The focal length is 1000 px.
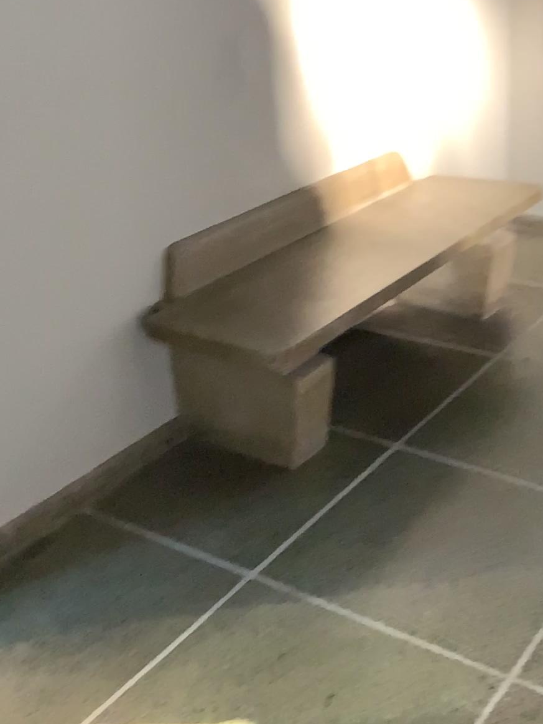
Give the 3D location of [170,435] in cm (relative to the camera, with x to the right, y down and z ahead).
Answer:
(-31, 22, 306)

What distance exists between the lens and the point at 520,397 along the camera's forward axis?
124 inches

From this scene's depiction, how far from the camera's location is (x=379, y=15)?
3595 millimetres

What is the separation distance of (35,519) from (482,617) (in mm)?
1210

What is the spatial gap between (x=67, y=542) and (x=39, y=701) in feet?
1.91

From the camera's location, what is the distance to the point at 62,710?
2.12 m

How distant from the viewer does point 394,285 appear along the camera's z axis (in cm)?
295

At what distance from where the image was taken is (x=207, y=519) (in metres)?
2.70

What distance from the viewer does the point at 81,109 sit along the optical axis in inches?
102

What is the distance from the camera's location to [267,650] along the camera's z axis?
2.23 m

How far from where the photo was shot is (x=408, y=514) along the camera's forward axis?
265 cm

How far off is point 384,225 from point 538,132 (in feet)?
4.75

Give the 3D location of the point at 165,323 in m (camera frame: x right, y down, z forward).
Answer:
(-0.30, -0.11, 2.81)

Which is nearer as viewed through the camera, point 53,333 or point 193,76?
point 53,333

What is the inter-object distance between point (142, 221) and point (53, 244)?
13.0 inches

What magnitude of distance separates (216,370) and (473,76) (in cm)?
218

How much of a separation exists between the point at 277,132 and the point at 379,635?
5.67ft

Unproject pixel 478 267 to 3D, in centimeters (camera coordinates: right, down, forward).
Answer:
(78, -36, 371)

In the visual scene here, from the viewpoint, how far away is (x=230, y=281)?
10.0 ft
